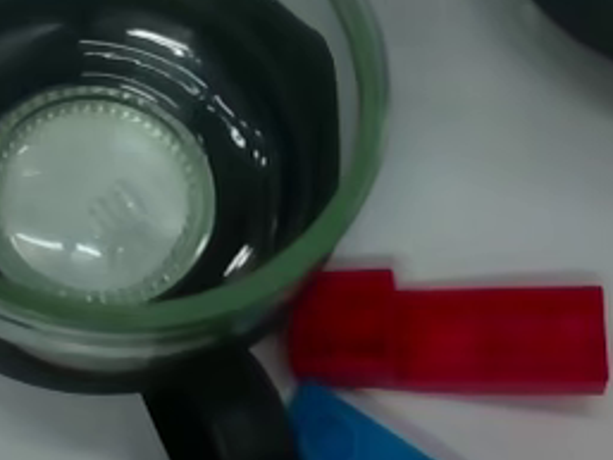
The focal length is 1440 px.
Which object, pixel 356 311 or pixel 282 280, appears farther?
pixel 356 311

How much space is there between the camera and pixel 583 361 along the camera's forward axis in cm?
23.6

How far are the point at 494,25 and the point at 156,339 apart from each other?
107 millimetres

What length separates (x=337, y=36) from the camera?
0.213 meters

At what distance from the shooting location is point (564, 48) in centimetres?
26.7

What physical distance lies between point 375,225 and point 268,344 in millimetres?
30

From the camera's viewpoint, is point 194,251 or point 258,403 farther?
point 194,251

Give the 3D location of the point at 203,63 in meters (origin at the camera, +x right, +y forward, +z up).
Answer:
(-0.017, 0.235, 0.027)

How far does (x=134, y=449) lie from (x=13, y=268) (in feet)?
0.116

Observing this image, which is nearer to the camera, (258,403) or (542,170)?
(258,403)

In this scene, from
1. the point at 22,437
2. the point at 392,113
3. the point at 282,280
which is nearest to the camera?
the point at 282,280

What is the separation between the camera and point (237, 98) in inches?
9.23

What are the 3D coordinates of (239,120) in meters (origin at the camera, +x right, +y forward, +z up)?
(-0.011, 0.235, 0.018)

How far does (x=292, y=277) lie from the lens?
18.8 centimetres

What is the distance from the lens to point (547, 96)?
262mm

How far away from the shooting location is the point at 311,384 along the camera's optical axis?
227 millimetres

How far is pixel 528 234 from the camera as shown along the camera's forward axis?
0.251 m

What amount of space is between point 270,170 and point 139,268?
0.027 m

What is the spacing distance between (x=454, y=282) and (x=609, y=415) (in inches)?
1.26

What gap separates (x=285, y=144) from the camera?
0.226m

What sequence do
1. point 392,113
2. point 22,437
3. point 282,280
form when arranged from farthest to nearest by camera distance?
point 392,113 > point 22,437 > point 282,280

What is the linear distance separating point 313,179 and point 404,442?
1.70 inches

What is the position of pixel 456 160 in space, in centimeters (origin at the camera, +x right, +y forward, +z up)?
(2.6, 25.3, 1.2)
